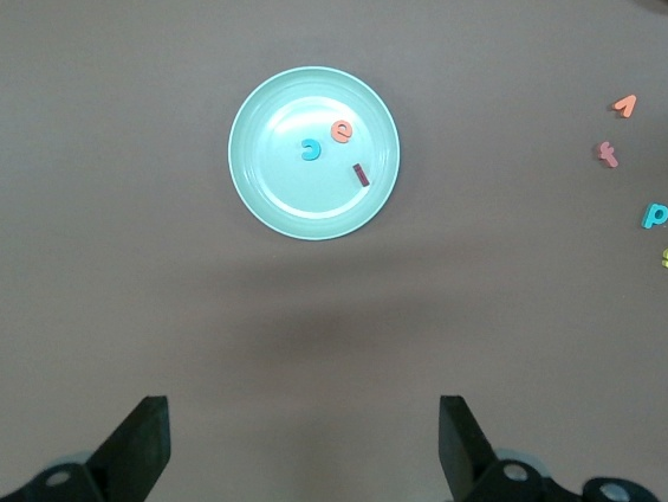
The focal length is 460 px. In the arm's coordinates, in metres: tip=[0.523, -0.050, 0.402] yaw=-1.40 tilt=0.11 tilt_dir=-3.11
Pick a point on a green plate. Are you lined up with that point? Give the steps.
Green plate: at (305, 198)
Spot straight below the gripper: (331, 218)
Error right in the picture ≈ -0.030 m
Error up in the picture ≈ 0.025 m
Picture right, in the arm's axes = (cos(yaw), sin(yaw)) = (cos(-1.40), sin(-1.40)) = (0.170, -0.985)
Picture up, in the arm's axes = (-sin(yaw), cos(yaw)) = (0.985, 0.170)
Move = error right × picture right + error up × picture up = -0.030 × (0.170, -0.985) + 0.025 × (0.985, 0.170) = (0.020, 0.034) m
Goal = tip + move = (0.523, -0.050) + (0.020, 0.034) = (0.543, -0.016) m
Distance to move = √(0.020² + 0.034²) = 0.039 m
Lined up (within 0.02 m)? 0.039 ≥ 0.02, so no
